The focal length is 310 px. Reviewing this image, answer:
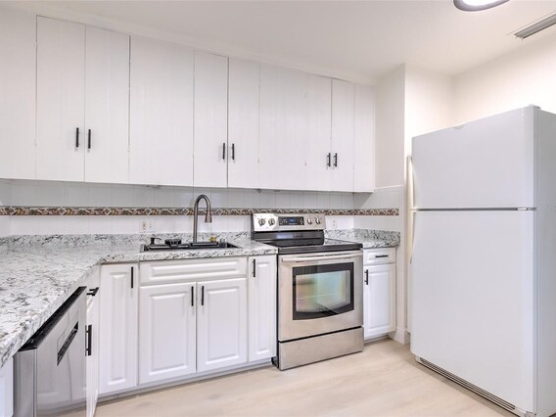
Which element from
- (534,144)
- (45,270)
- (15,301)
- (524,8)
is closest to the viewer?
(15,301)

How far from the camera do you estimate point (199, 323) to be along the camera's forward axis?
2029 mm

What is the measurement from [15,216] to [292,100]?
2.33 m

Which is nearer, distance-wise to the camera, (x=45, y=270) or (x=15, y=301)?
(x=15, y=301)

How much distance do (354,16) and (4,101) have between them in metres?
2.36

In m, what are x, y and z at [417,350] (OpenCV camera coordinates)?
(1.06, 1.09, 2.37)

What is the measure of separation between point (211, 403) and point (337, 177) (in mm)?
2092

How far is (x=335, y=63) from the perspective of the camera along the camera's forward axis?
280 cm

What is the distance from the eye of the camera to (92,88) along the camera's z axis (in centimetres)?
205

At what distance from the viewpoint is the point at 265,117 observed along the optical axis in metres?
2.62

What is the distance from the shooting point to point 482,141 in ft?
6.42

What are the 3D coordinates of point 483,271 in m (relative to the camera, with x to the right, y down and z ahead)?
(1.27, 0.39, 1.95)

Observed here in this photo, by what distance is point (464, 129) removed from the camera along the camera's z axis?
2.06 m

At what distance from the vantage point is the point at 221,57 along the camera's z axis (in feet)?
8.04

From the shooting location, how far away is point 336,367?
7.65 ft

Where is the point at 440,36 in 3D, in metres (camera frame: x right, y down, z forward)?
(1.25, -1.32, 2.39)

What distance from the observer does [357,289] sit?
8.41 feet

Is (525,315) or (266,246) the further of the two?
(266,246)

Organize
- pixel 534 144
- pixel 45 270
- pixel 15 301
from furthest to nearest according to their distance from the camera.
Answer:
pixel 534 144 > pixel 45 270 > pixel 15 301

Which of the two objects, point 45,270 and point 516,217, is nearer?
point 45,270

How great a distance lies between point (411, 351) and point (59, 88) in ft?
10.4

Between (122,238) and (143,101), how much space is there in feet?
3.49

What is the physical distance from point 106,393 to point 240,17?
8.48 ft
